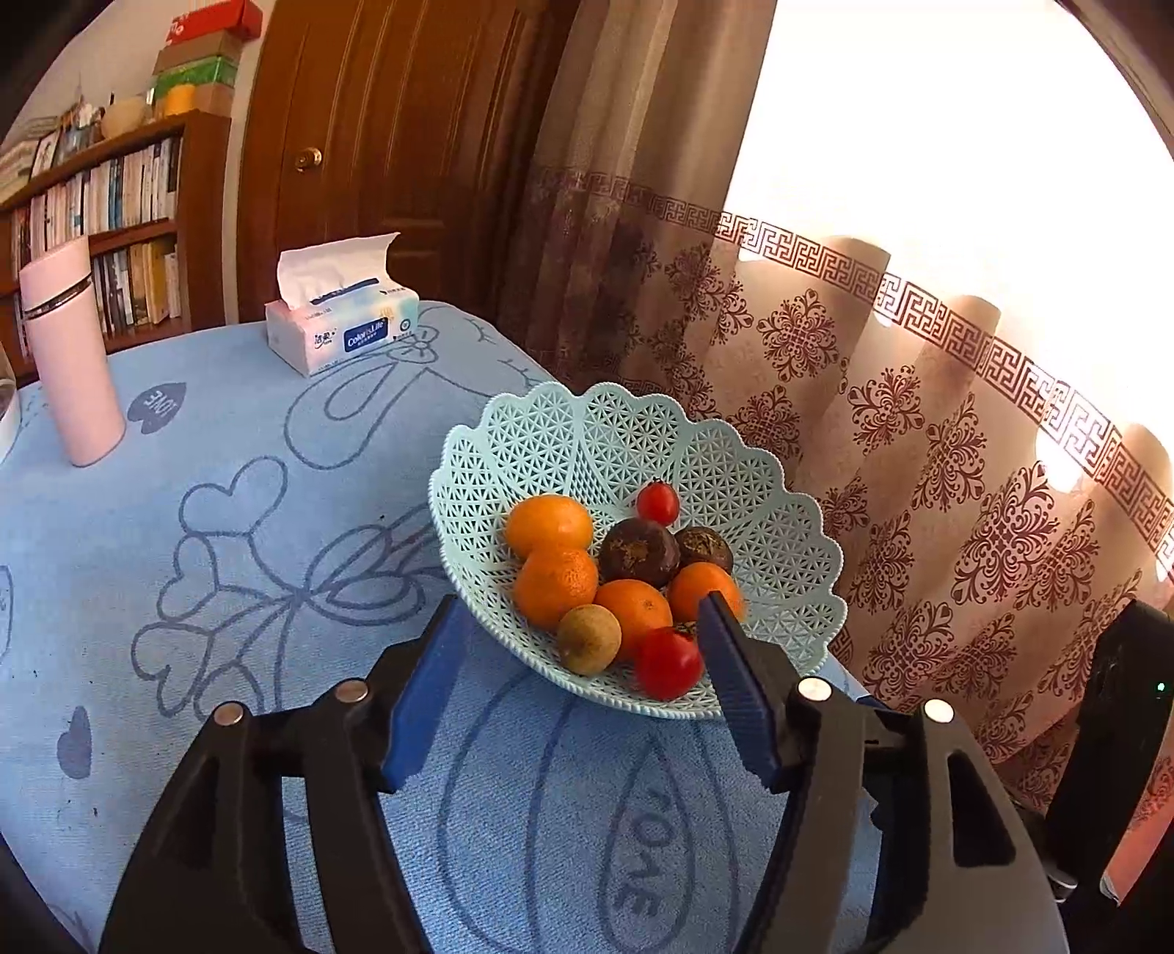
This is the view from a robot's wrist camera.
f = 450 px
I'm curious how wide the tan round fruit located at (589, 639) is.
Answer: Roughly 2.5 cm
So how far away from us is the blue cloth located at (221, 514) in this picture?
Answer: Roughly 19.6 cm
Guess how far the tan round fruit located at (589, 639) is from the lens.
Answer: Roughly 16.3 cm
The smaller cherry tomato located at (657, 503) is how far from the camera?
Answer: Roughly 26.9 cm
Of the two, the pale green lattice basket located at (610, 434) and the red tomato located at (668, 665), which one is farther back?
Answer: The pale green lattice basket
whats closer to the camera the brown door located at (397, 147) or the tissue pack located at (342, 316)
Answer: The tissue pack
